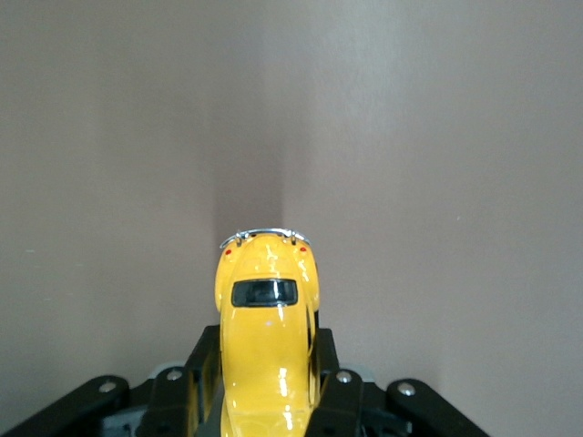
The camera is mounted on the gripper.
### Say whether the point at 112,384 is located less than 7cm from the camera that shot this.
No

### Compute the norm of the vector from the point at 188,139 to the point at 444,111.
A string stretched from the point at 188,139 to the point at 444,111 would measure 18.1cm.

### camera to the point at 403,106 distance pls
In camera coordinates, the point at 403,106 has a depth of 24.5cm.

